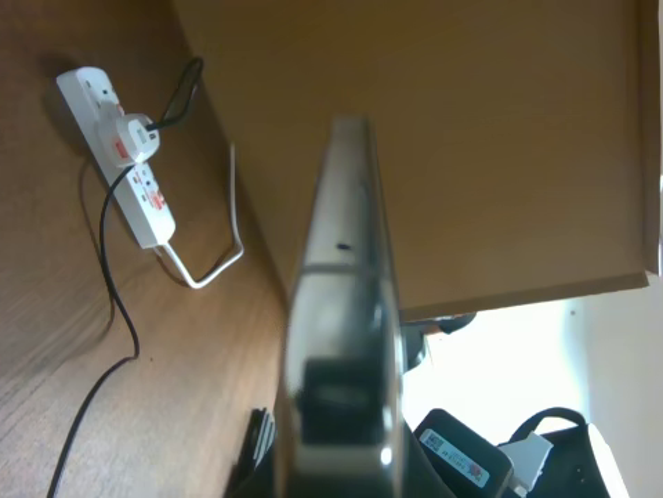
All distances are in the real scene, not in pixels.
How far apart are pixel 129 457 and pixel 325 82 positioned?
66.9cm

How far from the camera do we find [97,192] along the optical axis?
1.633 feet

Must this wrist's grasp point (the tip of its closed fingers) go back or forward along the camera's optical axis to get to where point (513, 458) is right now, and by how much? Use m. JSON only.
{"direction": "forward", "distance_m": 0.098}

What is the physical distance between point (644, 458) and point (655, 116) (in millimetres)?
3569

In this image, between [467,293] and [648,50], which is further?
[467,293]

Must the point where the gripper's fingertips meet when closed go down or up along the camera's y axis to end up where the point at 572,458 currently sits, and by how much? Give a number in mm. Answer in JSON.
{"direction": "down", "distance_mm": 84}

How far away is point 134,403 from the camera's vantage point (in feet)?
1.566

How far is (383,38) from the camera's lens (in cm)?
78.5

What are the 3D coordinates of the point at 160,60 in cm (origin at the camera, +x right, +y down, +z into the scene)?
(-26.7, -29.6, 71.5)

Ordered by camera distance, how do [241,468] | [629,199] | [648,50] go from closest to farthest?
[241,468]
[648,50]
[629,199]

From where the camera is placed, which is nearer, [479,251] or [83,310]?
[83,310]

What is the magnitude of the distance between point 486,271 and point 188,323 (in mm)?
623

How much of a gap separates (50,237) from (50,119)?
125 millimetres

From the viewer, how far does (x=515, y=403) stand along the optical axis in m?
3.269

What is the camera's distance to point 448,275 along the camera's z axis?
0.967 metres

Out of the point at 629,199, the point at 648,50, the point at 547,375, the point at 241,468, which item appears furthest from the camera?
the point at 547,375

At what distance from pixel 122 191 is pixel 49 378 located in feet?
0.723

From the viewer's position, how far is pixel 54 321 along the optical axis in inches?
15.91

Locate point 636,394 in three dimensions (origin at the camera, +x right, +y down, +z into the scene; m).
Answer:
(2.162, 1.035, 3.041)

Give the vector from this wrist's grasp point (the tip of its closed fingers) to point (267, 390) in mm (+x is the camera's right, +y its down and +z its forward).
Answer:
(-119, 222, 721)

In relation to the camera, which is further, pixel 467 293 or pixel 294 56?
pixel 467 293

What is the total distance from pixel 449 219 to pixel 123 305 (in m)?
0.634

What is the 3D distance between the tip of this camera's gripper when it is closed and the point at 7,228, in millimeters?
397

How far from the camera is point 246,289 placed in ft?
2.748

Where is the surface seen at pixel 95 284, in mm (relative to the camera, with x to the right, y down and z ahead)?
(-237, 36, 463)

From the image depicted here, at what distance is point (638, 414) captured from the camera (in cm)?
310.1

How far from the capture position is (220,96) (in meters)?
0.882
